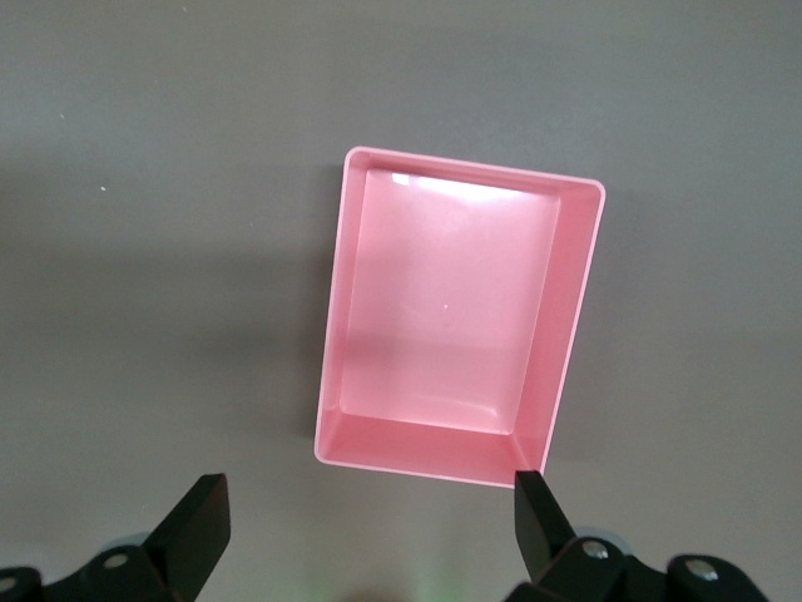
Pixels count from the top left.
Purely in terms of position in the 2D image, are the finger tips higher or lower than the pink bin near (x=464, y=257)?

Lower.

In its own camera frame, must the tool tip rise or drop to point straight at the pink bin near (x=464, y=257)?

Up.

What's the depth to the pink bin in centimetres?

Roughly 55.2 cm.

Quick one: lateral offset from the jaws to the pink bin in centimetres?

Right by 8.3 cm.

